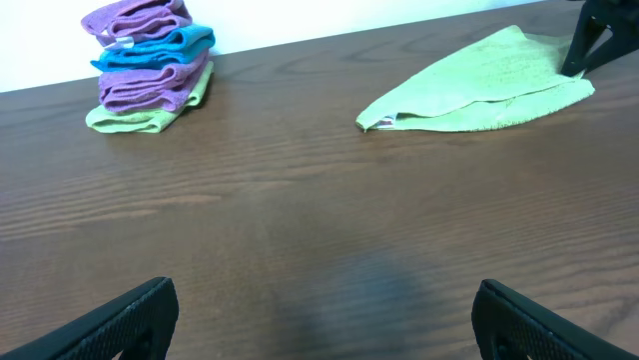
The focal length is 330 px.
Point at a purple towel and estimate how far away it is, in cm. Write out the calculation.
Pixel: (134, 89)
Edges: (100, 100), (198, 78)
Size in pixels = sqrt((198 - 100)^2 + (100 - 78)^2) = 100 px
Physical size ≈ 12.3 cm
Distance from the camera = focal length * physical size / size in pixels = 330 * 12.3 / 100 = 40.6 cm
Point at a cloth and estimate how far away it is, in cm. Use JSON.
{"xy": [493, 86], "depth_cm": 39.3}
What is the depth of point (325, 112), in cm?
41.0
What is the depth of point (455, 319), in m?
0.219
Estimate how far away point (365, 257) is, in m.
0.259
